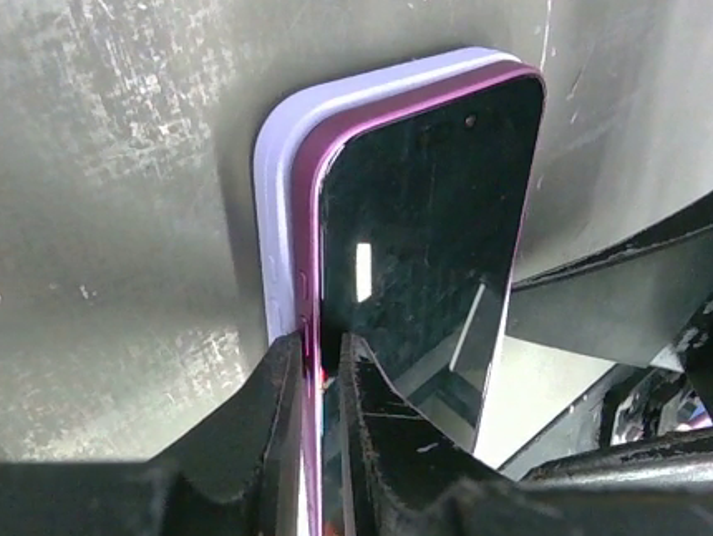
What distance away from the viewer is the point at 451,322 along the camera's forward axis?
0.18 metres

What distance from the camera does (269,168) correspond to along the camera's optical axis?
4.95 inches

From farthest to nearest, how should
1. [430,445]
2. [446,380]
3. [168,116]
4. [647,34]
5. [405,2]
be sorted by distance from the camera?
[647,34]
[446,380]
[405,2]
[168,116]
[430,445]

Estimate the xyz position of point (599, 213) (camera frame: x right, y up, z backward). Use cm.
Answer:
(9.0, 2.0, -24.5)

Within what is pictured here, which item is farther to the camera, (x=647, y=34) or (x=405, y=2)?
(x=647, y=34)

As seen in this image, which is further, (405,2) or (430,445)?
(405,2)

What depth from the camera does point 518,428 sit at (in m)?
0.29

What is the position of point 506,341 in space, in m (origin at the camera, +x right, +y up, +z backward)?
(0.055, -0.027, -0.242)

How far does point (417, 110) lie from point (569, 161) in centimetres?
10.5

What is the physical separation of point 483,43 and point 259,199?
0.07 metres

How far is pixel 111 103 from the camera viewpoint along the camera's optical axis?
0.356 feet

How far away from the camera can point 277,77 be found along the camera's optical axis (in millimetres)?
128

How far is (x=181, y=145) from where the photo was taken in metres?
0.12

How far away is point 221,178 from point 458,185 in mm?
54

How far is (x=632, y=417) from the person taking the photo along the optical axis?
352 mm

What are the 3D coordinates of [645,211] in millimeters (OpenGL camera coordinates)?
(118, 23, -272)

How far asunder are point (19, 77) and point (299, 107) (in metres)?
0.05

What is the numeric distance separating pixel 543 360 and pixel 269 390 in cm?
18.8

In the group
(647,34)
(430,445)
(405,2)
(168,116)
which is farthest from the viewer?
(647,34)

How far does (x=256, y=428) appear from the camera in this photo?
0.09 m

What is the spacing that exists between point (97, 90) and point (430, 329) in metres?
0.10

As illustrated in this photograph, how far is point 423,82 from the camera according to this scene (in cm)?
13.8

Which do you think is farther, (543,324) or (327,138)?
(543,324)
